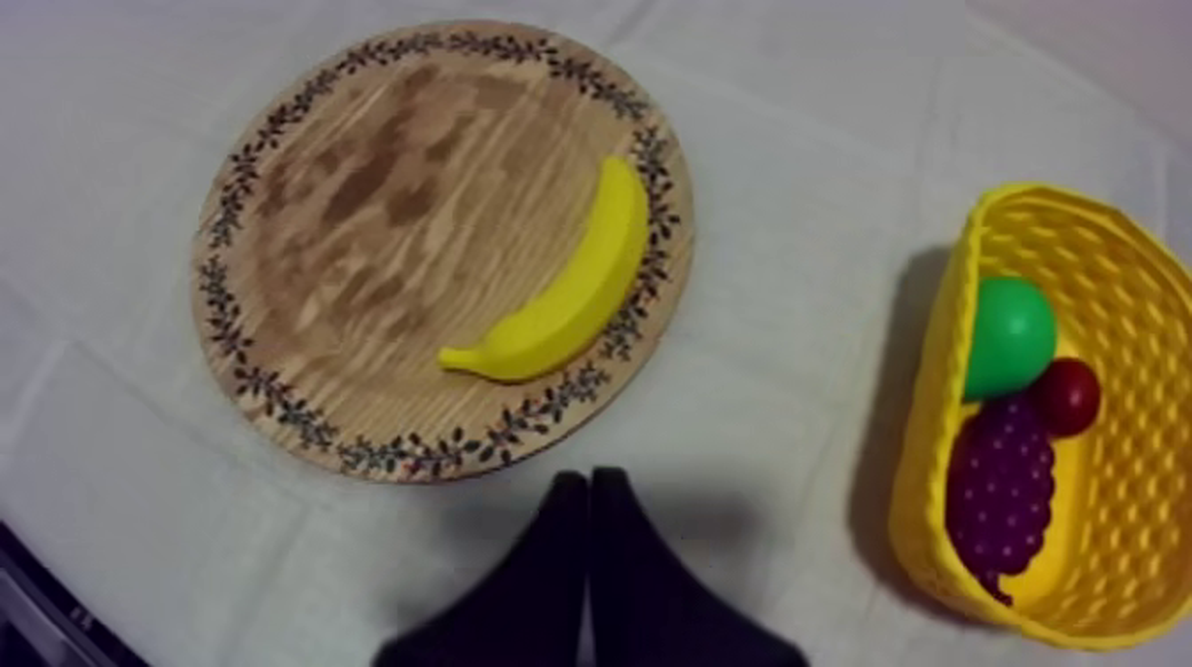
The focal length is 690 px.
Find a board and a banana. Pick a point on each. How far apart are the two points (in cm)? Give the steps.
Board: pixel (380, 229), depth ≈ 38.4 cm
Banana: pixel (572, 288), depth ≈ 33.1 cm
Offset across the image ≈ 12.3 cm
Depth offset = 38.4 − 33.1 = 5.3 cm
Total distance = √(offset across the image² + depth offset²) = √(12.3² + 5.3²) = 13.4 cm
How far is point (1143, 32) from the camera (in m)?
0.496
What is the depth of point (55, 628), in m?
0.281
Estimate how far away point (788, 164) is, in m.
0.411
